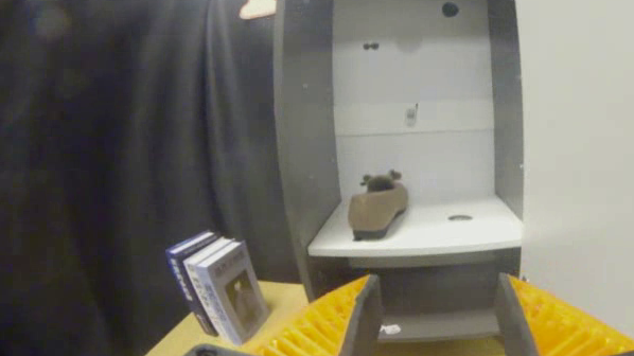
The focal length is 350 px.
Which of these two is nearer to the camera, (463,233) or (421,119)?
(463,233)

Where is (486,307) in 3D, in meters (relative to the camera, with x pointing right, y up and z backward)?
(0.278, -0.279, -0.533)

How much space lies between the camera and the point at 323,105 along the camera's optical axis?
658mm

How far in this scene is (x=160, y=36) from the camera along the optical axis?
2.985ft

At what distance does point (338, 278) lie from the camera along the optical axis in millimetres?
674

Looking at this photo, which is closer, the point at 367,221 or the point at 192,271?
the point at 367,221

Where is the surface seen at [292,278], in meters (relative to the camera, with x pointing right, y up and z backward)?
(-0.104, -0.381, -1.137)

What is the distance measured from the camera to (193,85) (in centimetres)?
105.4

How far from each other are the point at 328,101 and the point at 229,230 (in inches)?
27.49

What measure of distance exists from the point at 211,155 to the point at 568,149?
1035 millimetres

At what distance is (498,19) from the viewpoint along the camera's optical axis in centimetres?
51.8

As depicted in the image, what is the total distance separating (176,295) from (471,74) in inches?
41.63

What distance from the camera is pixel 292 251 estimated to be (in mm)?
1123

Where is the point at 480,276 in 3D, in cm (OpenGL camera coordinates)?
(32.4, -24.7, -64.6)

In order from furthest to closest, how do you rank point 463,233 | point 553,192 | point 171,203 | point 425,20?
point 171,203 > point 425,20 > point 463,233 > point 553,192

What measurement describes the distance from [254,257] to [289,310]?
1.181ft

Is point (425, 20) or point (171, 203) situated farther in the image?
point (171, 203)

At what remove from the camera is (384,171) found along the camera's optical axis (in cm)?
74.8

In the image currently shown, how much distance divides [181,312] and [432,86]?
3.313 ft

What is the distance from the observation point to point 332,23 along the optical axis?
68.2cm

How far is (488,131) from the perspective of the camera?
666 millimetres

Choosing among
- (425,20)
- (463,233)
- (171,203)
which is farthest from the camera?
(171,203)

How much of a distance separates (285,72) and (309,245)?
28.9 centimetres
